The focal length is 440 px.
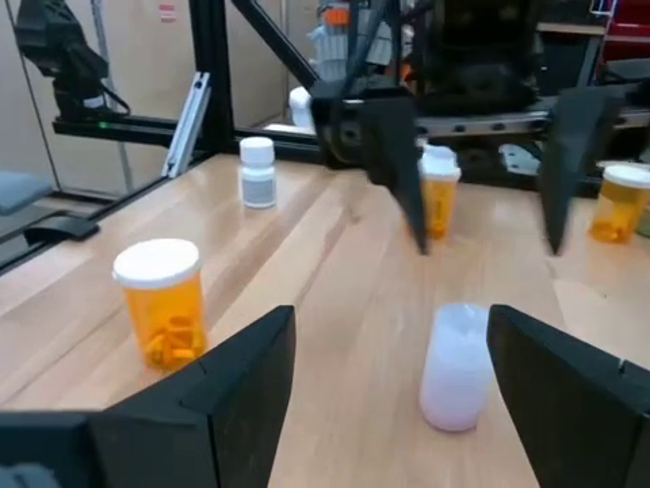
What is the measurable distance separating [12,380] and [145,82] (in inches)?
89.60

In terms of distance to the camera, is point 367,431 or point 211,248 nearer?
point 367,431

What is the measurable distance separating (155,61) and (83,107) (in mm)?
1803

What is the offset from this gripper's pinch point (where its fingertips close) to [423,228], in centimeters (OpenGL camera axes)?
(2.9, 2.6, -9.5)

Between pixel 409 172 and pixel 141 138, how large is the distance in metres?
0.561

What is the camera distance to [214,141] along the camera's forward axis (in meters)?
0.622

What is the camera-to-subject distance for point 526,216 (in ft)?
1.521

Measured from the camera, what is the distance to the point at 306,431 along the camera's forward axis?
0.225m

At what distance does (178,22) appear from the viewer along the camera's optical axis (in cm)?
236.2

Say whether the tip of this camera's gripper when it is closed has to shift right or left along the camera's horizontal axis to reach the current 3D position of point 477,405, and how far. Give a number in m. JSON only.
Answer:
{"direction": "right", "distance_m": 0.061}

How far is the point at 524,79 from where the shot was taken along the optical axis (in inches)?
8.72

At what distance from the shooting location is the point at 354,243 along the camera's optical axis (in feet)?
1.326

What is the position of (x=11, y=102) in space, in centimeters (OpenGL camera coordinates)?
(-149.9, 67.8, -218.2)

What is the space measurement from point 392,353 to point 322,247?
143mm

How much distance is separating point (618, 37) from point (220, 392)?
4.259m

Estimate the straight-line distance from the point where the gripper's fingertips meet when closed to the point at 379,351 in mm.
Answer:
177

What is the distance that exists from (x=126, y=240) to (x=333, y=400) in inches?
10.15

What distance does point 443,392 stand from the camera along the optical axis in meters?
0.215

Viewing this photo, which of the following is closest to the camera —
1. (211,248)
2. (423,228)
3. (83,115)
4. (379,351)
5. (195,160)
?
(423,228)

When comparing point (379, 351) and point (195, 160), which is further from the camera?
point (195, 160)

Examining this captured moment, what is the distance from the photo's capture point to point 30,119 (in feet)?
7.247

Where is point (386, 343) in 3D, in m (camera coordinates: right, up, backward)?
(0.041, -0.065, -0.284)

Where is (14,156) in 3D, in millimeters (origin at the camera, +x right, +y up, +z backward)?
(-1581, 445, -2320)

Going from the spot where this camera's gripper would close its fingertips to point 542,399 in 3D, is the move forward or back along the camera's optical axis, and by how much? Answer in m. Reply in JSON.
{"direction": "back", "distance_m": 0.029}

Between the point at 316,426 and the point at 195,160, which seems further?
the point at 195,160

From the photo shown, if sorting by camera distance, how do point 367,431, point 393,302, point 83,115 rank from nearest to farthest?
1. point 367,431
2. point 393,302
3. point 83,115

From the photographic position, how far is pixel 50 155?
2275 mm
